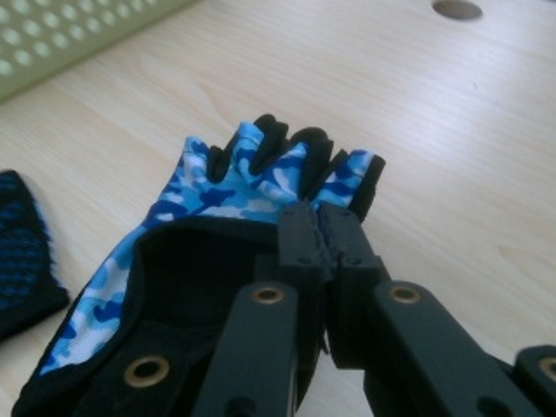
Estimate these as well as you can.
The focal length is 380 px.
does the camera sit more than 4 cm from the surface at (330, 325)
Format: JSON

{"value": true}

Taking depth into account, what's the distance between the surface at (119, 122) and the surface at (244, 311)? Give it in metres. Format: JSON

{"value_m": 0.236}

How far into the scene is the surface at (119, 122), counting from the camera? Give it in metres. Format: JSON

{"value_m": 0.261}

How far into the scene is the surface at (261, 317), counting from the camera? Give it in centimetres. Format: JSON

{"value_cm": 6.3}

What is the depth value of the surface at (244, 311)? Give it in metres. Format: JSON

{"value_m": 0.064}

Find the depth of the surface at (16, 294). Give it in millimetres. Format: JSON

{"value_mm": 173}

